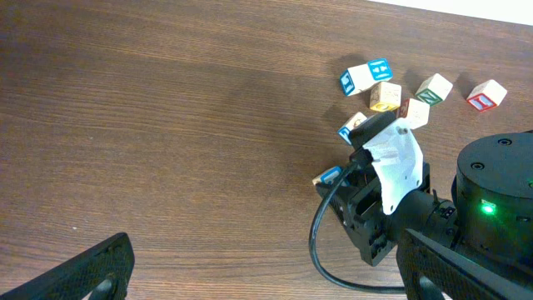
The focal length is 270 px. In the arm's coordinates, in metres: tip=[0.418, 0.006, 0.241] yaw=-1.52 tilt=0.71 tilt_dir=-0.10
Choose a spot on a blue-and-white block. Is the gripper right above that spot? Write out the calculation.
Blue-and-white block: at (361, 76)
Going straight down, the gripper lands at: (241, 225)
Gap right in the picture ≈ 0.158 m
Gap up in the picture ≈ 0.199 m
Picture right, in the arm's axes = (cos(yaw), sin(yaw)) = (cos(-1.52), sin(-1.52)) = (0.051, -0.999)
Picture up, in the arm's axes = (-sin(yaw), cos(yaw)) = (0.999, 0.051)
Move = gap right × picture right + gap up × picture up = 0.158 × (0.051, -0.999) + 0.199 × (0.999, 0.051) = (0.207, -0.148) m
New position = tip + move = (0.418, 0.006) + (0.207, -0.148) = (0.625, -0.142) m
Length of the move = √(0.207² + (-0.148)²) = 0.254 m
Lined up (within 0.02 m)? 0.254 ≥ 0.02, so no
